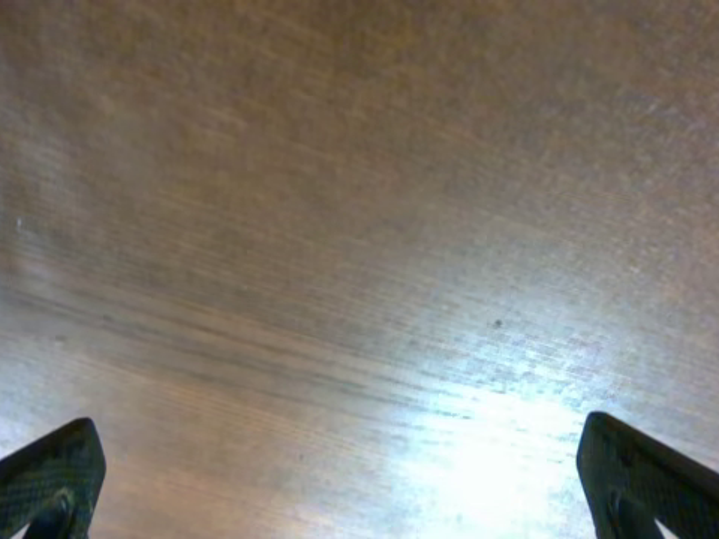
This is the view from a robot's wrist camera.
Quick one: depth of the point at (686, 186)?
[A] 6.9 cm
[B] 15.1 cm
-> B
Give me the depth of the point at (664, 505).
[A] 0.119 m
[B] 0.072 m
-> B
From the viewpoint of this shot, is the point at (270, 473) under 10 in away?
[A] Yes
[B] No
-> A
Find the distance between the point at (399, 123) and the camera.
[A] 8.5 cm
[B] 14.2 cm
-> B
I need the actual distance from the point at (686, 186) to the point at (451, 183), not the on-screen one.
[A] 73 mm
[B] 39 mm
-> A
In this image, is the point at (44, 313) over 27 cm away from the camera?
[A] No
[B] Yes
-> A
